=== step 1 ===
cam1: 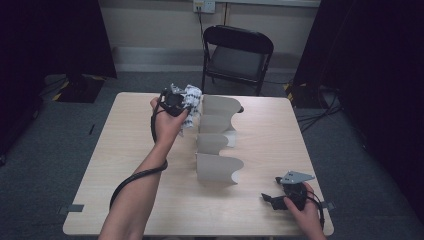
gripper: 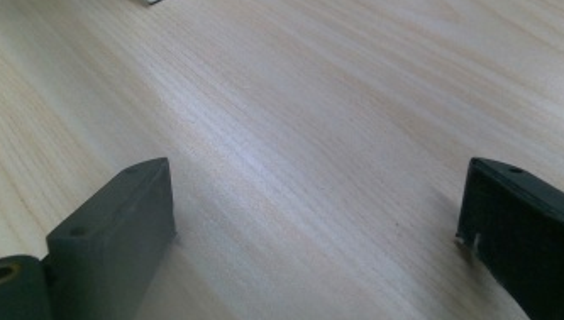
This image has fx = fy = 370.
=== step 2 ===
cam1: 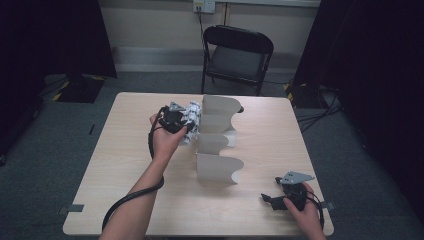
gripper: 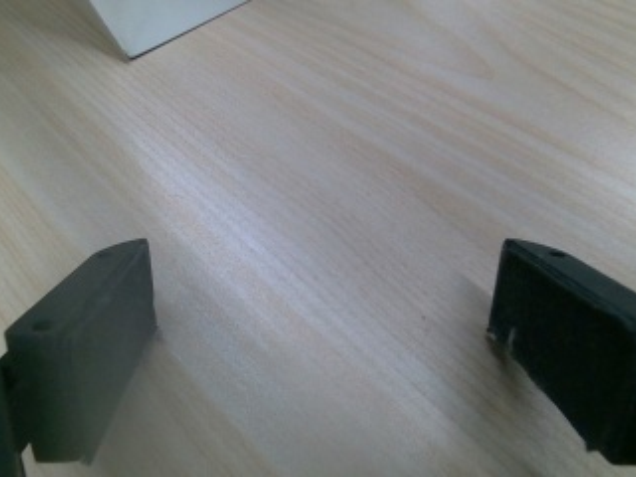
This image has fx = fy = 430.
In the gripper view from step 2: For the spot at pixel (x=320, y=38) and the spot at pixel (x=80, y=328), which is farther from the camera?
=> The more distant is the spot at pixel (x=320, y=38).
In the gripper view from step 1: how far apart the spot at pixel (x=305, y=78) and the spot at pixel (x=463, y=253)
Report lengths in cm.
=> Close to 7.4 cm.
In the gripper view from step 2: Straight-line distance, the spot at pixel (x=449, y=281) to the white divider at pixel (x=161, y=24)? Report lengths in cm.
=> 12.9 cm
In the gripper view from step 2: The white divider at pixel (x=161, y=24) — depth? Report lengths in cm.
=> Roughly 14.8 cm.
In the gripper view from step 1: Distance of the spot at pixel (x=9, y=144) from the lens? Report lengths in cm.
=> Somewhere near 11.8 cm.
